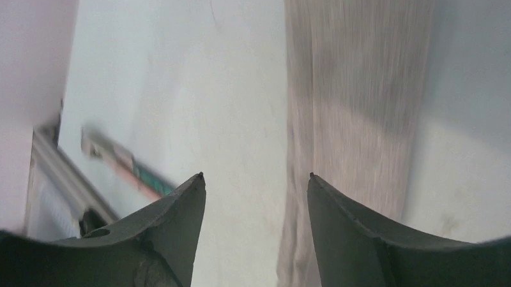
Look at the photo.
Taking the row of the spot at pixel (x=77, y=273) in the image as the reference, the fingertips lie above it.
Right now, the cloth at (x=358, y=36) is 132 mm from the gripper tips.
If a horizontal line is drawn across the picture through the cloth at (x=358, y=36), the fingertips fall below it.
